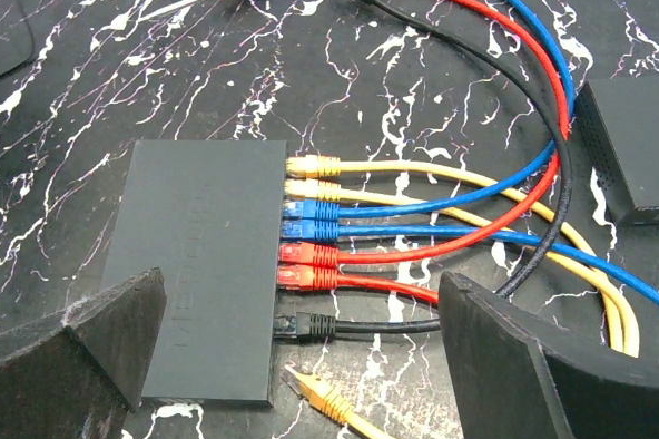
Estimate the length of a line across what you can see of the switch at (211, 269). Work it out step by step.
Actual span ≈ 9.8 cm
Edge pixels: (105, 263), (275, 273)
Apparent span = √((275 − 105)² + (273 − 263)²) = 170 px
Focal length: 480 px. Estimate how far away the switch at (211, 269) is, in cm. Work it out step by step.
Distance from the camera = focal length × actual span ÷ apparent span = 480 × 9.8 ÷ 170 = 27.7 cm
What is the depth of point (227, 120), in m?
0.349
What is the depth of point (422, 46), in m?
0.377
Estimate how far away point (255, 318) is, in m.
0.257
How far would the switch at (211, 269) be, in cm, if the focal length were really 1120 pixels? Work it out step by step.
Distance from the camera = focal length × actual span ÷ apparent span = 1120 × 9.8 ÷ 170 = 64.6 cm
